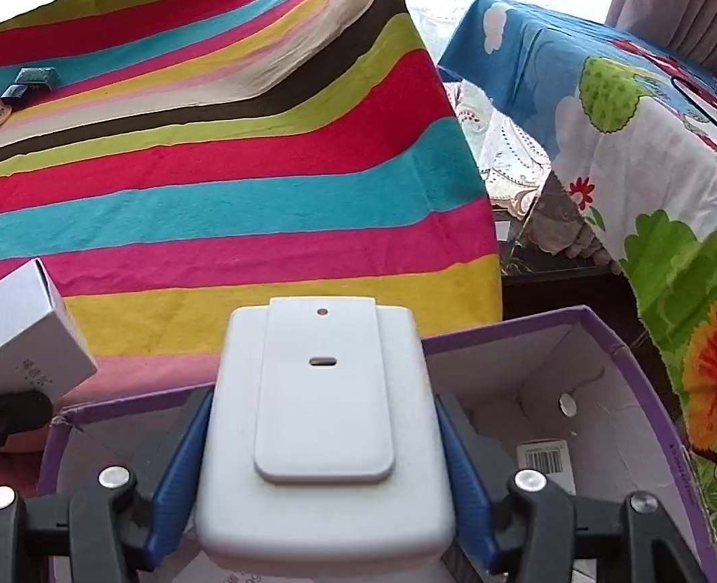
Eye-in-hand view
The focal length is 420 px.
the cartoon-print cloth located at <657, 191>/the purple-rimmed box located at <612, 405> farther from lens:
the cartoon-print cloth
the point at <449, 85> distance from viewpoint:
691mm
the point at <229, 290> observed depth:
230mm
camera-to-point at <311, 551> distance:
73mm
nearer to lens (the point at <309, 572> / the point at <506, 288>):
the point at <309, 572>
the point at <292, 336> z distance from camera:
118mm
